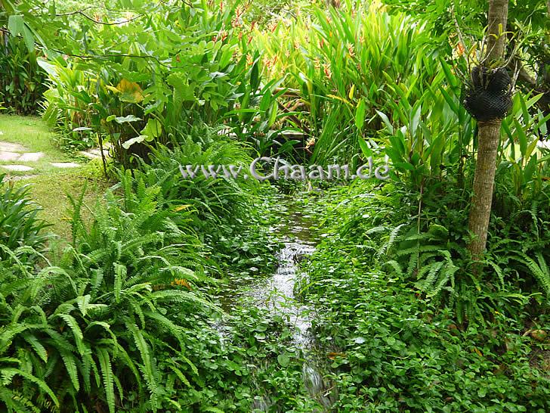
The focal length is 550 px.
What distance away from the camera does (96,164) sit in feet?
18.9

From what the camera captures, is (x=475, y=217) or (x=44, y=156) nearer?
(x=475, y=217)

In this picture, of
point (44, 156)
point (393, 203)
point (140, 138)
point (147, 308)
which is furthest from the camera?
point (44, 156)

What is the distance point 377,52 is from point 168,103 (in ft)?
8.56

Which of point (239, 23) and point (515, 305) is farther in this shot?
point (239, 23)

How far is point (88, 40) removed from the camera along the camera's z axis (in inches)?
119

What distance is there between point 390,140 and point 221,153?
1.56 meters

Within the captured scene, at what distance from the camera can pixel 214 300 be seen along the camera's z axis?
3.48 meters

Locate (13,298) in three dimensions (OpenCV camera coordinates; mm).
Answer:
(-1238, 434, 2590)

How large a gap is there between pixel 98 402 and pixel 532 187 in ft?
9.88

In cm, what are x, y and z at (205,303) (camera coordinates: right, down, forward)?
(-37, 51, 290)

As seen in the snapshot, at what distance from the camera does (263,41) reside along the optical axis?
25.4 feet

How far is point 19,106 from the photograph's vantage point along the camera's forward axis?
28.5 feet

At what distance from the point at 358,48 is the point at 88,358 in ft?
16.2

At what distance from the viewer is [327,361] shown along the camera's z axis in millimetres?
3111

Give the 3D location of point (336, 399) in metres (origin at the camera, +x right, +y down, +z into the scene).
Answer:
(0.33, 1.03, 2.92)

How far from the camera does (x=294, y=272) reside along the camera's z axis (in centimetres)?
406

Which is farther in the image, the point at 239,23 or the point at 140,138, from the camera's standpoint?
the point at 239,23

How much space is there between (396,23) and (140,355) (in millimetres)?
5224

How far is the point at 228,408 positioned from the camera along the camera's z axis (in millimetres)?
2652

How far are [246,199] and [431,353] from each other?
7.29 ft

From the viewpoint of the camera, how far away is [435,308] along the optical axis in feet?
10.8

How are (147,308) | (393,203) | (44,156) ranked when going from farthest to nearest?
(44,156)
(393,203)
(147,308)
